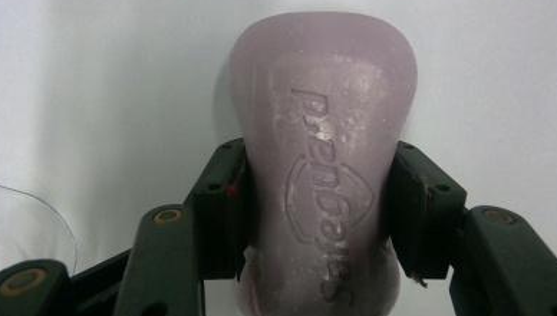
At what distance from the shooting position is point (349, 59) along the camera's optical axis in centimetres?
6.3

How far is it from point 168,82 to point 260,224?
6.0cm

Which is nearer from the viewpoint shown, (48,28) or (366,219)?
(366,219)

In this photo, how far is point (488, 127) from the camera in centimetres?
10.5

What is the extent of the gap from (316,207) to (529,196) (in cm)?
9.2

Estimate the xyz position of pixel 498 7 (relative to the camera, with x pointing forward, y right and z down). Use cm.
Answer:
(9.6, 7.0, -4.8)

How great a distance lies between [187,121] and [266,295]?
0.062 meters

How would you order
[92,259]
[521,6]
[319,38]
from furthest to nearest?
1. [92,259]
2. [521,6]
3. [319,38]

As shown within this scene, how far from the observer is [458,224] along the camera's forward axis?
0.226ft

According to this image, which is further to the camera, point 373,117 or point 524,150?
point 524,150

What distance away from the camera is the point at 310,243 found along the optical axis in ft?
0.227

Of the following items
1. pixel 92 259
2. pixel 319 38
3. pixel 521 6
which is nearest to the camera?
pixel 319 38

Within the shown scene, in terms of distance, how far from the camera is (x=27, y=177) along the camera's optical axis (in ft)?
0.368

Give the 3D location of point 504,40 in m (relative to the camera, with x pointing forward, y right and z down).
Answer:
(0.098, 0.074, -0.038)

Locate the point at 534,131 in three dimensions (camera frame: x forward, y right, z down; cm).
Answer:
(10.5, 8.9, -0.9)

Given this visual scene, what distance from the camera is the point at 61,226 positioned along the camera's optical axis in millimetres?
116

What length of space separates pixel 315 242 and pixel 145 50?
0.267 ft

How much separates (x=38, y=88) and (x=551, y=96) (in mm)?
173

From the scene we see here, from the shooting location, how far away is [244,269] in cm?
7.9

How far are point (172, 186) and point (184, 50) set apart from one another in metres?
0.046

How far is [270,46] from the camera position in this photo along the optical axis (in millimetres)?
65

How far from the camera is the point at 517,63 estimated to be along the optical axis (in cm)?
10.0

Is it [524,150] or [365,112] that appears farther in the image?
[524,150]
